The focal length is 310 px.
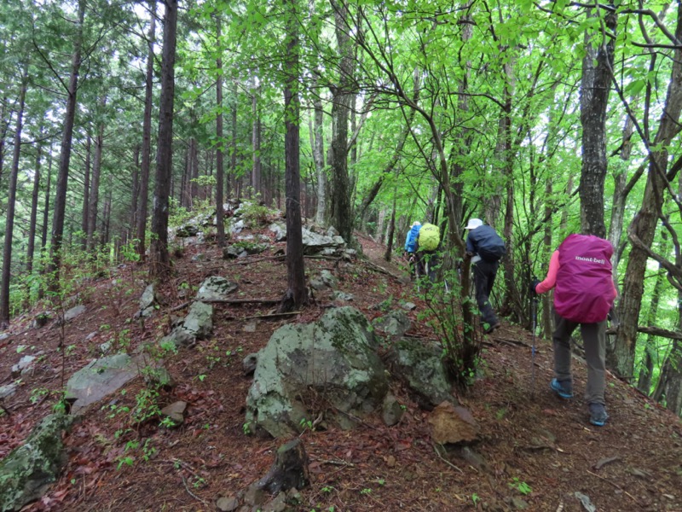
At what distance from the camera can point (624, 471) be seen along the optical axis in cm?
282

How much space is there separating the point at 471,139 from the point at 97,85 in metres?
11.3

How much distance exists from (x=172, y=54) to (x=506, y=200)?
8.43 metres

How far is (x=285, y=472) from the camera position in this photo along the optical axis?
250 cm

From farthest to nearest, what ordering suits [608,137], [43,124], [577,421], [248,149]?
[43,124] → [608,137] → [248,149] → [577,421]

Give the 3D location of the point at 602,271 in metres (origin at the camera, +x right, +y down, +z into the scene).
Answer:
(2.85, 0.17, 3.37)

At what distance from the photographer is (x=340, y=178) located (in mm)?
8961

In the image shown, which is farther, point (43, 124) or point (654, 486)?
point (43, 124)

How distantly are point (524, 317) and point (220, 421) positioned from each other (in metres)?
6.75

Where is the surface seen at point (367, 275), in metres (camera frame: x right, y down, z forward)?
(0.66, 0.49, 7.89)

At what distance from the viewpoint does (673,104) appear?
4652 millimetres

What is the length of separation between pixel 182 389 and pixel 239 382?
2.19 ft

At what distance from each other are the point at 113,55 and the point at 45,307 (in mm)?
8232

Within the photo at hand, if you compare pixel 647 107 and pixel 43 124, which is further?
pixel 43 124

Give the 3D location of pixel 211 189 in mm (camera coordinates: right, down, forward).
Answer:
(-9964, -5097, 23828)

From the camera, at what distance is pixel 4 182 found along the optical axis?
15.2m

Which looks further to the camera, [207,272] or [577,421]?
[207,272]

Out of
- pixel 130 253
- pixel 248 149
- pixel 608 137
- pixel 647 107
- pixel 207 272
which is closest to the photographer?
pixel 647 107

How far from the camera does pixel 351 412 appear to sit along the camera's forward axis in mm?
3293

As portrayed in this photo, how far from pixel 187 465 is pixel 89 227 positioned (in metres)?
17.6

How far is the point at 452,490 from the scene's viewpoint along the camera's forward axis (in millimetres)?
2518

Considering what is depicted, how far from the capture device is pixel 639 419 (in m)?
3.64

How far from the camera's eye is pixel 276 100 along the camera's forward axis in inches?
180
